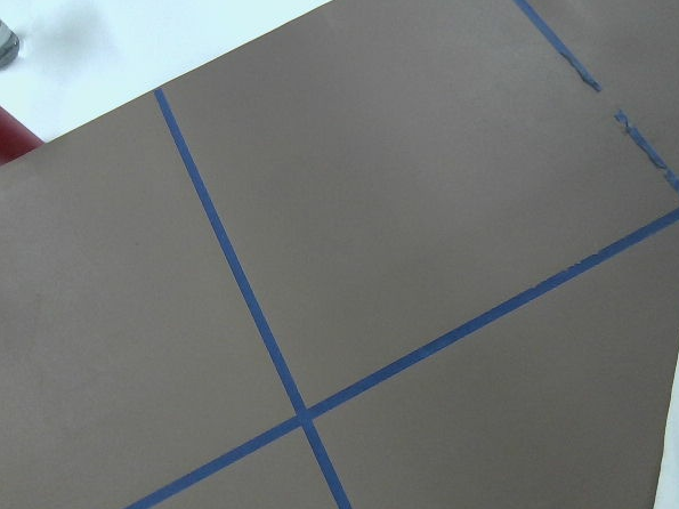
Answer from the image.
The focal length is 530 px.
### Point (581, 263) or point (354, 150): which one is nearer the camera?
Point (581, 263) sits closer.

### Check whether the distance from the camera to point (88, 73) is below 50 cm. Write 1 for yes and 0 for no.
0

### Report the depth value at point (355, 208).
Roughly 52.5 cm.

